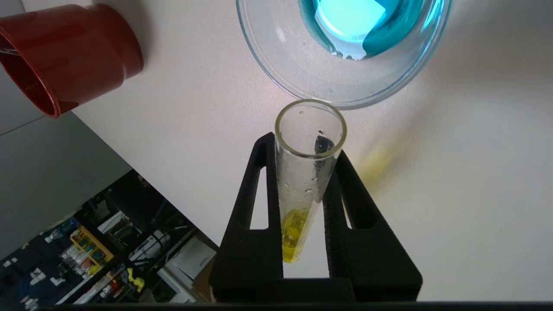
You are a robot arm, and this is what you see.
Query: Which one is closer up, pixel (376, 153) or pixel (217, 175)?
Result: pixel (376, 153)
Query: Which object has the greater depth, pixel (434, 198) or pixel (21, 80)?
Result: pixel (21, 80)
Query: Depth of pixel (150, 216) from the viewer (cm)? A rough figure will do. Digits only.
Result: 166
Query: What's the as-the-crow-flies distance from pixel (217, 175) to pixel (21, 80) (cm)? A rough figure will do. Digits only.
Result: 20
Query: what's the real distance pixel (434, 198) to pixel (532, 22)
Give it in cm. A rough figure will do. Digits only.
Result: 11
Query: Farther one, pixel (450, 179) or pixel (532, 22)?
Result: pixel (450, 179)
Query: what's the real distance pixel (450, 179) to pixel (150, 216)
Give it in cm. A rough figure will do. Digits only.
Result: 176
